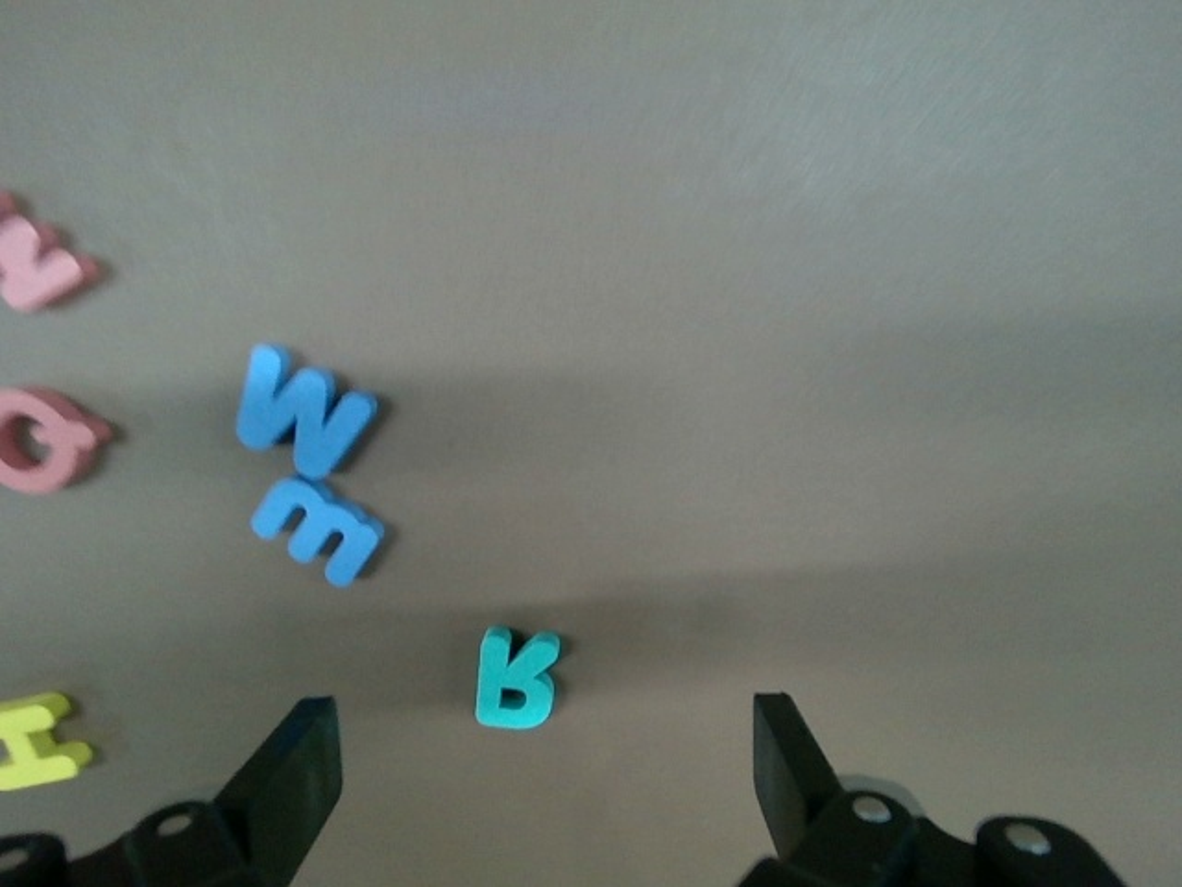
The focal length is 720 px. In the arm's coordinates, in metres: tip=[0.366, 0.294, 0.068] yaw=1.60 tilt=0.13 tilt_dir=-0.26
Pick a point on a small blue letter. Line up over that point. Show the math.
Small blue letter: at (514, 692)
Spot straight below the gripper: (567, 574)
Offset right in the picture ~ -0.019 m
Offset up in the picture ~ -0.042 m
Picture right, in the arm's axes = (cos(yaw), sin(yaw)) = (cos(1.60), sin(1.60)) = (-0.029, 1.000)
Picture up, in the arm's axes = (-sin(yaw), cos(yaw)) = (-1.000, -0.029)
Move = offset right * picture right + offset up * picture up = -0.019 * (-0.029, 1.000) + (-0.042) * (-1.000, -0.029) = (0.043, -0.018) m
New position = tip + move = (0.366, 0.294) + (0.043, -0.018) = (0.409, 0.276) m
Distance to move = sqrt(0.043**2 + (-0.018)**2) = 0.047 m
Lined up before moving (within 0.02 m)? 0.047 >= 0.02, so no
